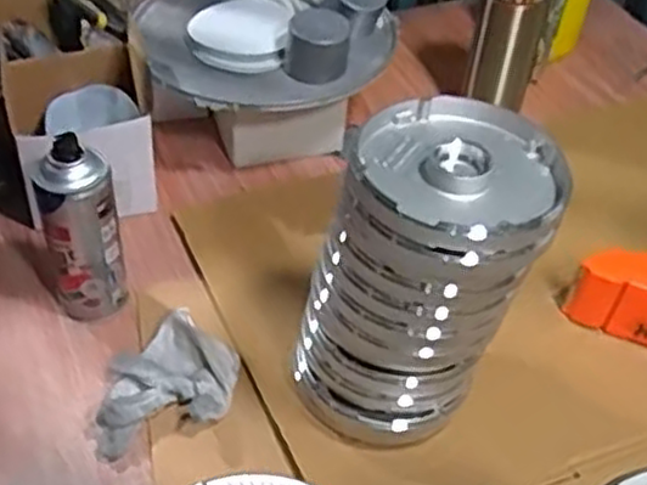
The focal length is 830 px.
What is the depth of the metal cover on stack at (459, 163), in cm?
54.8
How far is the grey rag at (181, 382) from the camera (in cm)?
69.0
